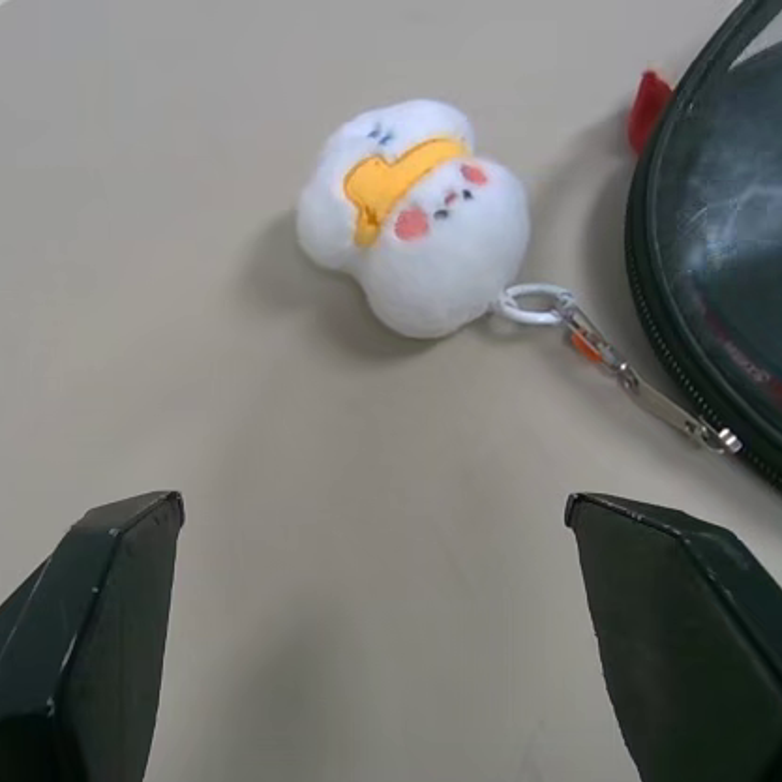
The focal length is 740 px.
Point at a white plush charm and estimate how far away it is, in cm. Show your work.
Pixel: (402, 210)
Edge pixels: (359, 282), (474, 154)
Apparent size = sqrt((474 - 359)^2 + (282 - 154)^2) = 172 px
True size: about 4.3 cm
Depth = focal length * true size / apparent size = 740 * 4.3 / 172 = 18.5 cm
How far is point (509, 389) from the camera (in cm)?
18.6
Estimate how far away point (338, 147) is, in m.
0.20
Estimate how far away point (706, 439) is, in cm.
16.8
